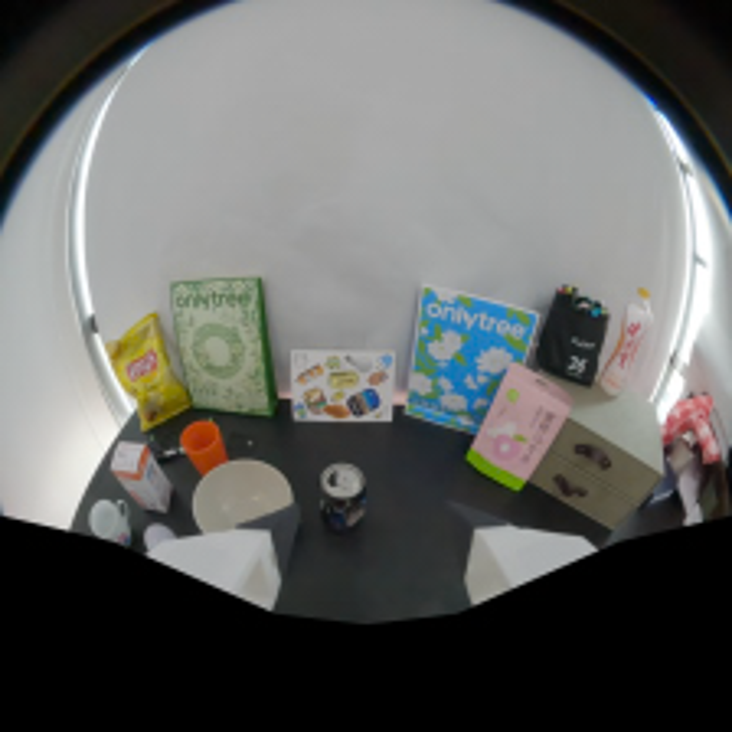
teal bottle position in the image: not found
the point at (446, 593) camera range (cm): 30.0
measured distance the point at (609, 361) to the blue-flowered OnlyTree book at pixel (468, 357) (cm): 32.1
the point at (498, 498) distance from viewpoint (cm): 43.7
